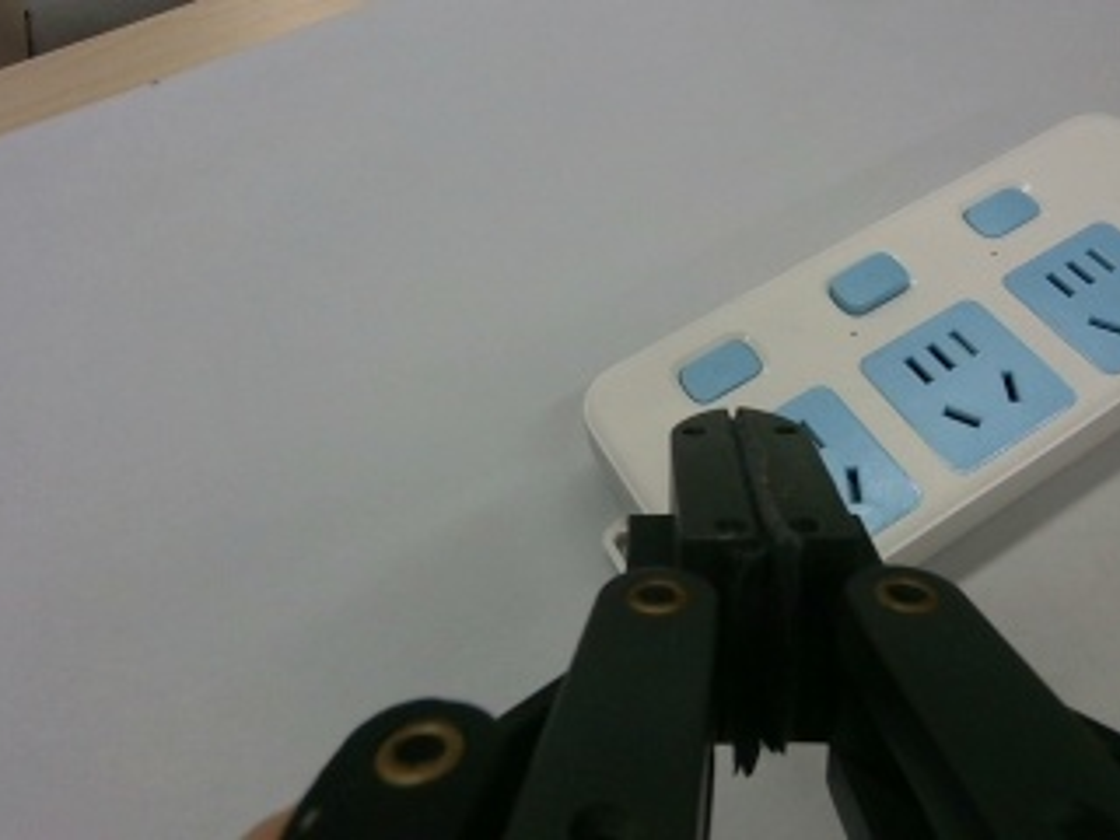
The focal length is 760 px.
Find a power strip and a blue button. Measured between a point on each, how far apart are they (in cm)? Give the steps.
Power strip: pixel (1002, 320), depth: about 17.5 cm
Blue button: pixel (869, 285), depth: about 18.1 cm
Gap in the image plane: about 3.1 cm
Depth gap = 18.1 - 17.5 = 0.6 cm
Total distance = sqrt(gap in the image plane^2 + depth gap^2) = sqrt(3.1^2 + 0.6^2) = 3.2 cm
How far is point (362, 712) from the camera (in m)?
0.170
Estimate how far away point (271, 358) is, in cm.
22.5
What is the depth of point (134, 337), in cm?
23.4
